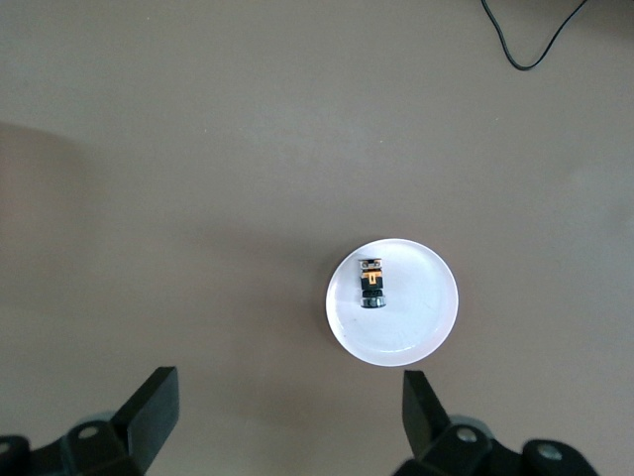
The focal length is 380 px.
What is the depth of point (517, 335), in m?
0.56
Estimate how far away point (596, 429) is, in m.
0.58
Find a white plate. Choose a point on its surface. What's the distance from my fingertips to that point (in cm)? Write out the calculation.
Where the fingertips would meet: at (294, 379), depth: about 16.4 cm
White plate: at (394, 334), depth: about 55.8 cm
Forward = object depth - fingertip depth = 55.8 - 16.4 = 39.4 cm
Right of the fingertips: about 12.1 cm
Down from the fingertips: about 7.9 cm
Distance = sqrt(forward^2 + right^2 + down^2) = sqrt(39.4^2 + 12.1^2 + 7.9^2) = 42.0 cm
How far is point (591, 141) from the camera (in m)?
0.52
